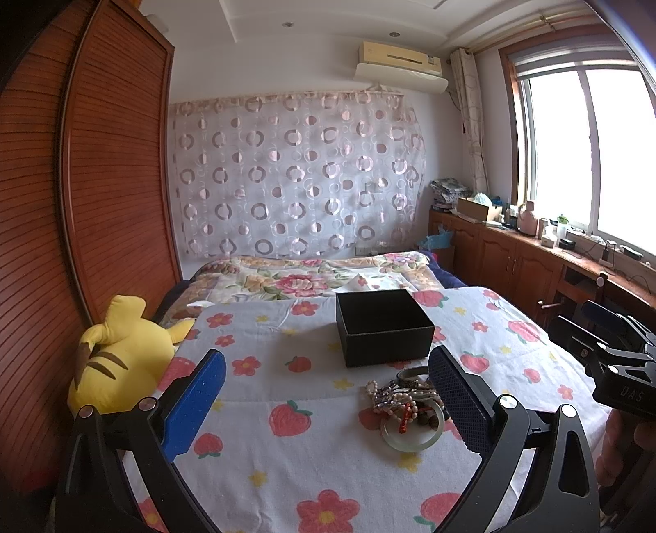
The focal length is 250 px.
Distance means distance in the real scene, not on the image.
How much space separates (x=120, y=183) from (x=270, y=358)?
0.93 metres

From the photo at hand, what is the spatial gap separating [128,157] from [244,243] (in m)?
1.48

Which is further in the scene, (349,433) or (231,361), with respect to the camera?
(231,361)

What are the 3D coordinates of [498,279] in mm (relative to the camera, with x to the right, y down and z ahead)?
(1181, 4, 1459)

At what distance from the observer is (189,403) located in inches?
2.80

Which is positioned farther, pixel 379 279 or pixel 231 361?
pixel 379 279

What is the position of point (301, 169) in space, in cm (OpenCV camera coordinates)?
(-22.5, -92.9, 200.0)

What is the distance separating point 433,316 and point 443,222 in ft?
6.31

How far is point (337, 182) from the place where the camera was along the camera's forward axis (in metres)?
2.09

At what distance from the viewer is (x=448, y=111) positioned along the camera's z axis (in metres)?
1.92

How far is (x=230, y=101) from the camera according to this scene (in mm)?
1663

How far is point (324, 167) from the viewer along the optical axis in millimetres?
2019

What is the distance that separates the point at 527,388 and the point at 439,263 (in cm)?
184.0

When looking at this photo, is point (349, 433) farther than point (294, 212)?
No

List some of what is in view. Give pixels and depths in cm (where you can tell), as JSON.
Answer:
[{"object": "yellow plush toy", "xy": [117, 355], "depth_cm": 43.8}, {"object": "wooden wardrobe", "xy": [82, 205]}]

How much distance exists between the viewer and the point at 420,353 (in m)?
0.34

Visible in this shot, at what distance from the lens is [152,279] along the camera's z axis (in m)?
0.97

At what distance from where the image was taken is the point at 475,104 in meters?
1.57
